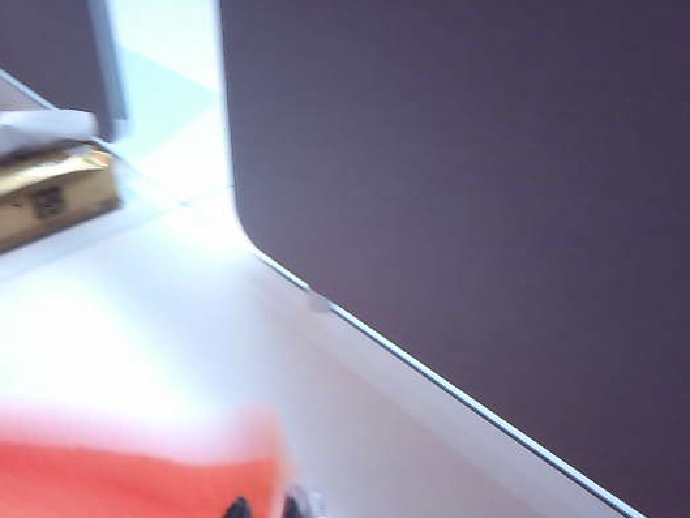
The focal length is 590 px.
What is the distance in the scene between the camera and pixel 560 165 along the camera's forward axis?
26.8 cm

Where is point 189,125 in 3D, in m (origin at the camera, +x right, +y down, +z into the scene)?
(-0.191, -0.164, 0.730)

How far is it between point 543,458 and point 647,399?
0.343ft

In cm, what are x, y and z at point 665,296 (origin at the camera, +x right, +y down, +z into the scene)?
(13.7, 1.6, 26.0)

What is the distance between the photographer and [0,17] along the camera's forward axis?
2.295 ft

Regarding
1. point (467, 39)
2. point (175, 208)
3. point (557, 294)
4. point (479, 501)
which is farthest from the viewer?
point (175, 208)

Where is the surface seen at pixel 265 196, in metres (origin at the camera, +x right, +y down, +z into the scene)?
(-0.061, -0.048, 0.450)

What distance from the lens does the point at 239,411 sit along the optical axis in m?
0.391

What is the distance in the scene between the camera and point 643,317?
0.890 feet

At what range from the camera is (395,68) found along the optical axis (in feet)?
1.012

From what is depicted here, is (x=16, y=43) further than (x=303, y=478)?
Yes

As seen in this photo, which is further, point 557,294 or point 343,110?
point 343,110

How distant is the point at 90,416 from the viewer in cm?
38.1

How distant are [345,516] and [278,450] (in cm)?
5.9

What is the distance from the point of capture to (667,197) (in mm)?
242

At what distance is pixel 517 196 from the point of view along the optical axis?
29.0 cm

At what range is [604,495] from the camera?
0.354 metres

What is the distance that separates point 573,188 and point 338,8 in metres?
0.153

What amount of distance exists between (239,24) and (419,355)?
0.807 feet

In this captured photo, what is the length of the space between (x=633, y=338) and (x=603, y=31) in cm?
13.7

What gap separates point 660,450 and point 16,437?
36.8 centimetres

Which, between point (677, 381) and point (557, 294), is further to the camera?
point (557, 294)

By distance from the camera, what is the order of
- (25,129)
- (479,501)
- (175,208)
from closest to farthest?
(479,501), (25,129), (175,208)
